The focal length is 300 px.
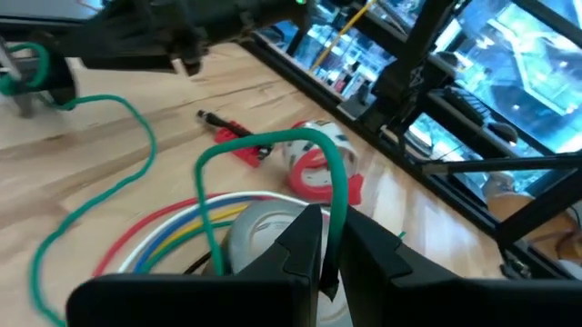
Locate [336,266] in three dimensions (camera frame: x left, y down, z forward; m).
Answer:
(-0.013, 0.030, 0.088)

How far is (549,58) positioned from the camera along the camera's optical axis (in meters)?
2.865

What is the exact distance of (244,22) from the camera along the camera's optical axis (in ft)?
0.827

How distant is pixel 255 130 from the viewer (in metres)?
0.436

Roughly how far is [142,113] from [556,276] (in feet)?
2.609

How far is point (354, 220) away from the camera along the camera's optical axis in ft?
0.281

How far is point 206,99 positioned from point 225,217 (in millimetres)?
215

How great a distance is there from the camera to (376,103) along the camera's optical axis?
2.055 ft

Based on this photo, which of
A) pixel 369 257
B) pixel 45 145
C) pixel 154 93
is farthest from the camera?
pixel 154 93

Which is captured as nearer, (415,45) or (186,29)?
(186,29)

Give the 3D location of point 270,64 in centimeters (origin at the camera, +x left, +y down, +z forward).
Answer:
(5.3, -23.2, 67.1)

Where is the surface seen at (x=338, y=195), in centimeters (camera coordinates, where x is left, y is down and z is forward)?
(-1.4, 0.9, 9.2)

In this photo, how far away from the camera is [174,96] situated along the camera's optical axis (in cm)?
39.1

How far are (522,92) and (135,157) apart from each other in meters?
3.828

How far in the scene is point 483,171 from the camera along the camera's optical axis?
579mm

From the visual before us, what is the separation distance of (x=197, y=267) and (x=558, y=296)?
0.776 ft

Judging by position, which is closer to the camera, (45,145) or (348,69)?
(45,145)

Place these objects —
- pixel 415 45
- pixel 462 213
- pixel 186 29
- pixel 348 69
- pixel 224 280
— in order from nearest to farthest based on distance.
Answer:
pixel 224 280 < pixel 186 29 < pixel 415 45 < pixel 462 213 < pixel 348 69

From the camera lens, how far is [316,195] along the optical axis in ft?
1.185

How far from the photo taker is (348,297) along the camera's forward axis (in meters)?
0.083

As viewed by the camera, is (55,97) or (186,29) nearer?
(186,29)

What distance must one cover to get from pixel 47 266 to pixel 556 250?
4.596ft

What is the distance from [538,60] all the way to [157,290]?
3.933m
